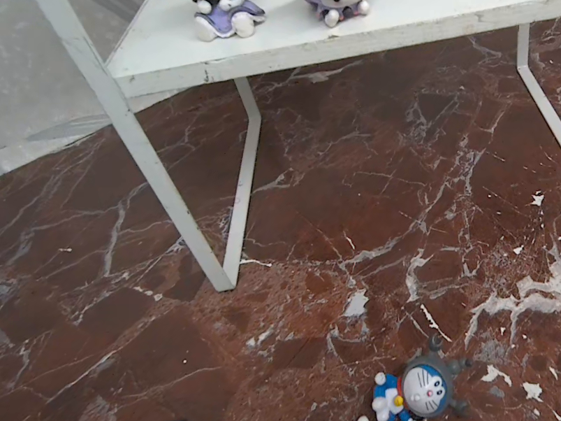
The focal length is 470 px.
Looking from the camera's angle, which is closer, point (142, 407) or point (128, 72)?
point (128, 72)

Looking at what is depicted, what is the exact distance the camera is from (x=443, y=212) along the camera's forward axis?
0.350 meters

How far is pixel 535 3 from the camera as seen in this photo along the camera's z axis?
0.207 metres

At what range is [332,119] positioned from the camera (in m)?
0.475

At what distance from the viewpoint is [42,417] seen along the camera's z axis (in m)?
0.355

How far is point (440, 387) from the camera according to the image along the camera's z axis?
0.242 metres

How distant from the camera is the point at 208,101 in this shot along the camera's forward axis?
56.3cm

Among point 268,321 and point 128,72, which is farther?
point 268,321

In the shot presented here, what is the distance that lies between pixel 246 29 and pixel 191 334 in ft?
0.646

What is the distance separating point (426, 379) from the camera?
0.799 ft

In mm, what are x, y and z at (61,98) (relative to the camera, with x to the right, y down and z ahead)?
(-221, -116, 597)

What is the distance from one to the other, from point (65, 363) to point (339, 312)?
184 millimetres

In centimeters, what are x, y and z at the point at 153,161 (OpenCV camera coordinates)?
(-6.4, -2.6, 29.1)

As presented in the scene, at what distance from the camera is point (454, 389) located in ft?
0.858

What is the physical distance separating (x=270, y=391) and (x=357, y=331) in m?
0.060

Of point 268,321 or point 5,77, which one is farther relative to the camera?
point 5,77

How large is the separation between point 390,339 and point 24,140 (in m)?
0.473

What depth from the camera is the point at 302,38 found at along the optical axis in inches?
9.53

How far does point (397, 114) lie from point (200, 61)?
0.248m

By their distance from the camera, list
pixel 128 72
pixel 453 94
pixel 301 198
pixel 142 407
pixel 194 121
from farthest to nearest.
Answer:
pixel 194 121 > pixel 453 94 > pixel 301 198 > pixel 142 407 > pixel 128 72

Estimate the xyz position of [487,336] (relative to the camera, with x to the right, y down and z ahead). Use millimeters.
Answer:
(127, 74, 274)

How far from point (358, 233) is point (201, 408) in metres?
0.147

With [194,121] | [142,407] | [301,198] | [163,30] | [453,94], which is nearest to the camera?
[163,30]
